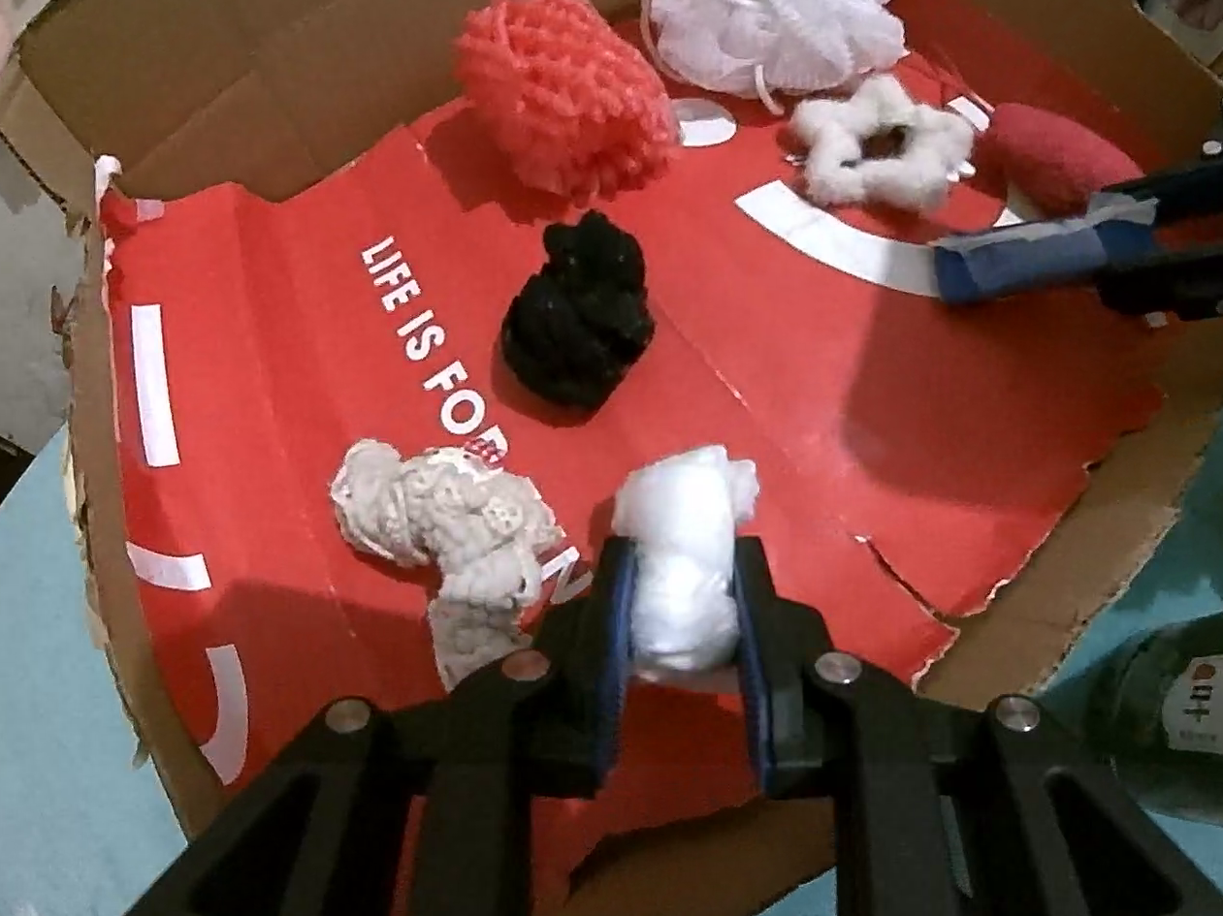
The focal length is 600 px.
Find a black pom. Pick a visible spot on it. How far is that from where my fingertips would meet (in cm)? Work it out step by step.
Where the fingertips would meet: at (682, 559), depth ≈ 13.1 cm
Black pom: at (581, 320), depth ≈ 13.1 cm
Forward = object depth - fingertip depth = 13.1 - 13.1 = 0.0 cm
Right of the fingertips ≈ -2.3 cm
Down from the fingertips ≈ -5.4 cm
Distance = sqrt(forward^2 + right^2 + down^2) = sqrt(0.0^2 + (-2.3)^2 + (-5.4)^2) = 5.9 cm
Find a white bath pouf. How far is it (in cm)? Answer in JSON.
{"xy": [780, 0], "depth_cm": 16.4}
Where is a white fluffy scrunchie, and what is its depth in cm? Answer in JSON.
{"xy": [877, 145], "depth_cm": 18.4}
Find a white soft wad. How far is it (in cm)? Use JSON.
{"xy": [688, 567], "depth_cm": 10.7}
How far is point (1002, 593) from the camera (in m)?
0.118
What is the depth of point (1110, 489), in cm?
12.3
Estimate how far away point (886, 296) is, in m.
0.165
